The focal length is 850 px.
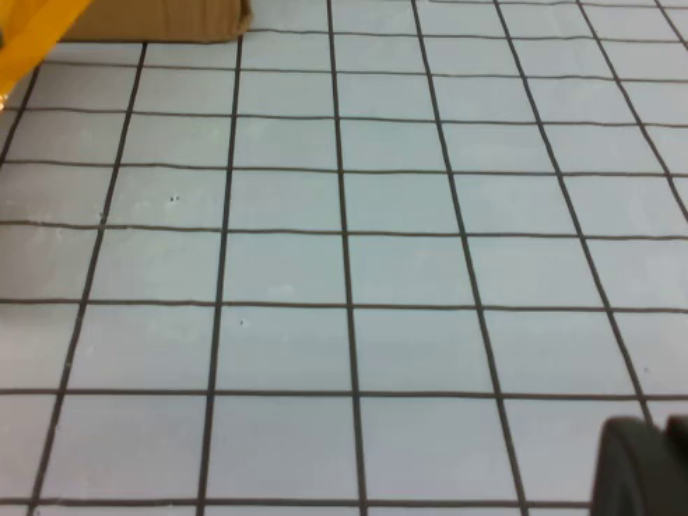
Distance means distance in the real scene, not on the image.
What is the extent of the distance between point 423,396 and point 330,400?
31 millimetres

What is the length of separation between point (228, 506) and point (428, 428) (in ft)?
0.227

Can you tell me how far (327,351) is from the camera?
0.973 feet

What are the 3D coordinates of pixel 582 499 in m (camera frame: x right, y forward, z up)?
(0.073, 0.263, -0.074)

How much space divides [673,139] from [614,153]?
0.110 ft

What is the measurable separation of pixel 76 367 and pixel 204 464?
5.9 cm

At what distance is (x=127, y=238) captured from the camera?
1.082ft

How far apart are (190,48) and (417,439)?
0.252 metres

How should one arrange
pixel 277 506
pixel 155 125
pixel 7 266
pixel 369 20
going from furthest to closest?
pixel 369 20
pixel 155 125
pixel 7 266
pixel 277 506

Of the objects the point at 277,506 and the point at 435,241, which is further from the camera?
the point at 435,241

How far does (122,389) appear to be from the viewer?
27.9 centimetres

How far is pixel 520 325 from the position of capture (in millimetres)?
313

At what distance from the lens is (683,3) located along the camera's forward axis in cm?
50.4

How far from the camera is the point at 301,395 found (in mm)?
282

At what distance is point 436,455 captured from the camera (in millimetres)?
270

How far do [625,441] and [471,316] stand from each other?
207 mm

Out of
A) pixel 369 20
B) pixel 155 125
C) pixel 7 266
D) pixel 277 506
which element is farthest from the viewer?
pixel 369 20

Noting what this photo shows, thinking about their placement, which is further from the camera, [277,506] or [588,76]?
[588,76]

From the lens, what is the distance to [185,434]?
268 mm

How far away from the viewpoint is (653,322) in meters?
0.319

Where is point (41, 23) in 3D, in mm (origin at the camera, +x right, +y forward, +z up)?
(-107, 298, 83)

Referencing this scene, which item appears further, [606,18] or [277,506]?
[606,18]

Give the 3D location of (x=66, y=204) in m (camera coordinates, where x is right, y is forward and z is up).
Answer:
(-0.112, 0.341, 0.022)
